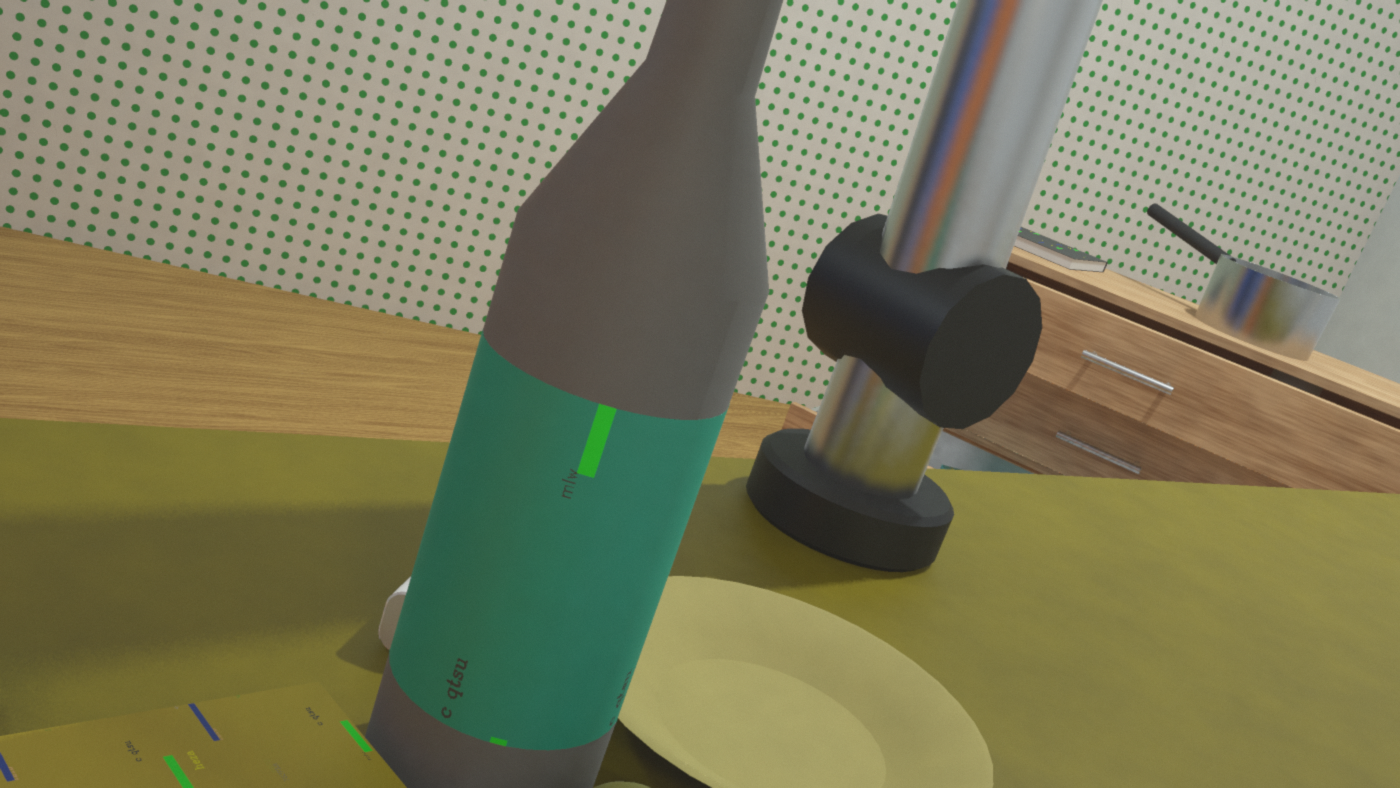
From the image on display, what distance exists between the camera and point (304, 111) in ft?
8.86

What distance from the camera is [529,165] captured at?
2.87m

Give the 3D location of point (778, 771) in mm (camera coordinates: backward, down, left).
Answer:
(-481, 141, -29)

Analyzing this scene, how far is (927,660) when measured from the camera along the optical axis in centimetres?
62.2

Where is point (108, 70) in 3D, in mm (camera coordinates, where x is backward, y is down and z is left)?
(-2571, -645, 1179)

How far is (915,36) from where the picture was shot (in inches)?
117.89

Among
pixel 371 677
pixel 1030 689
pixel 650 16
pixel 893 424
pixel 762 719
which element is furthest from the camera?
pixel 650 16

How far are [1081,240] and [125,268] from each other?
2266 millimetres

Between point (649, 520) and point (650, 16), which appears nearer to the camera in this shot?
point (649, 520)

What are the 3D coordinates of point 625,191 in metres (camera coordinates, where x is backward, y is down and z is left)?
(-0.339, -0.053, 0.020)

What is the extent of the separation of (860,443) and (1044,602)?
5.89 inches

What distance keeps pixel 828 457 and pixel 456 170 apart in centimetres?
225.7

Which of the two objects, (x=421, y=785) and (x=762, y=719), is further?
(x=762, y=719)

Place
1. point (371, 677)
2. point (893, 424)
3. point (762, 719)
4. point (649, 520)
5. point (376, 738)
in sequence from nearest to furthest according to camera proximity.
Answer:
point (649, 520)
point (376, 738)
point (371, 677)
point (762, 719)
point (893, 424)

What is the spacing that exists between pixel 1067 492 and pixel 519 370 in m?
0.71

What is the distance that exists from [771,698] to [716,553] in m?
0.14

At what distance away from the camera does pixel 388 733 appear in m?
0.39

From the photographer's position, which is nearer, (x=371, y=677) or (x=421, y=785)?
(x=421, y=785)

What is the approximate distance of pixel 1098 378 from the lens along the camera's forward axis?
1.75 meters

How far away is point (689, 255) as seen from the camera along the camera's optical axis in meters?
0.34

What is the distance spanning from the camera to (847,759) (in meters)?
0.51

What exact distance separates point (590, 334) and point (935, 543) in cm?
42.3

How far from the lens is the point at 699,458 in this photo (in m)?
0.37
